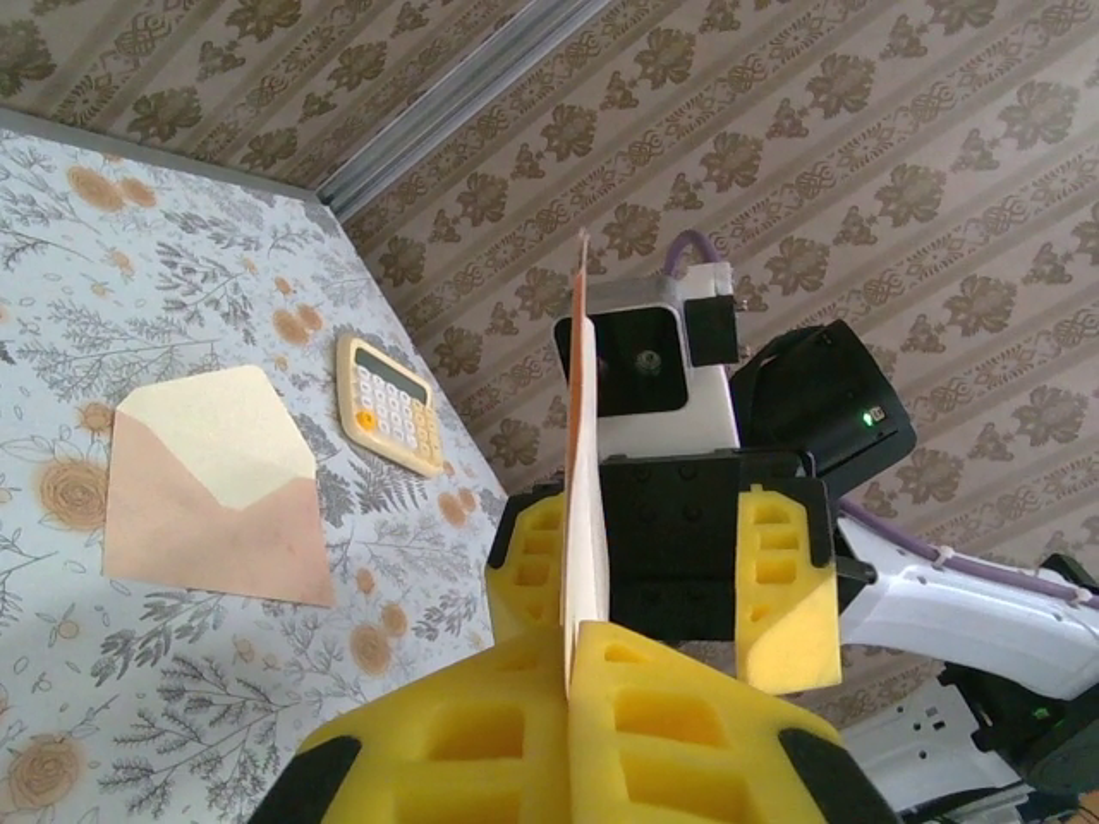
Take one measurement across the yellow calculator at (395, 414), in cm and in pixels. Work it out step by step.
Actual span ~ 12.7 cm
Edges: (335, 377), (440, 441)
Span in the image = sqrt((440 - 335)**2 + (441 - 377)**2) = 123 px
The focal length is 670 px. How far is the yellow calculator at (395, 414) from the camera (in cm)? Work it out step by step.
Distance = focal length * actual span / span in the image = 670 * 12.7 / 123 = 69.2 cm
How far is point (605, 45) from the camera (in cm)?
77.8
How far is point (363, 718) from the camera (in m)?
0.068
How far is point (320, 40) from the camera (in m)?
0.628
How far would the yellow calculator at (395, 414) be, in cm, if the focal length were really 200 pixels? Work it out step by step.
Distance = focal length * actual span / span in the image = 200 * 12.7 / 123 = 20.7 cm
